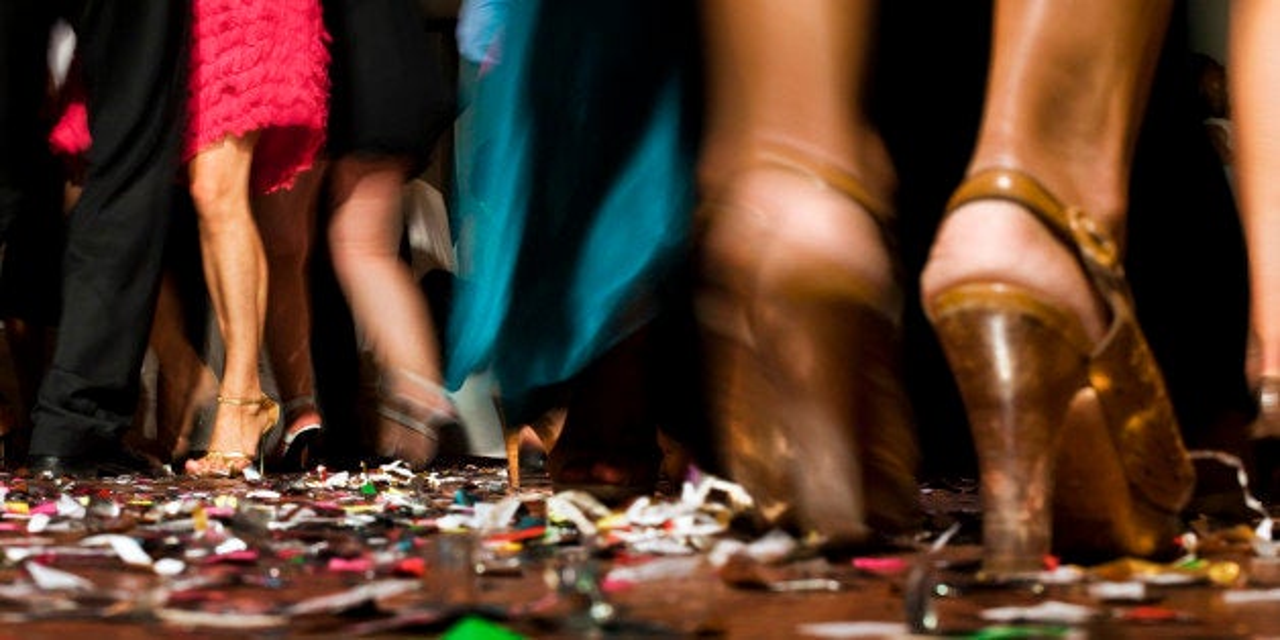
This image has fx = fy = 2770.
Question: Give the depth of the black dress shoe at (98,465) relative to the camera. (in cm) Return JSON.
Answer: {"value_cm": 383}

